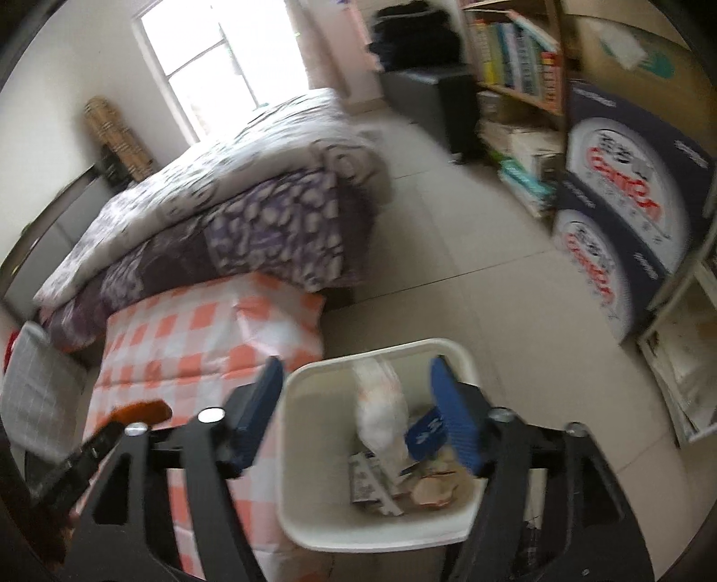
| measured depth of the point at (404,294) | 69cm |
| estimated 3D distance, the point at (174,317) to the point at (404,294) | 54cm |
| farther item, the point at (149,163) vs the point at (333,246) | the point at (149,163) |
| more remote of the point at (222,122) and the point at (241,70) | the point at (222,122) |
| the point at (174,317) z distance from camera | 48cm |
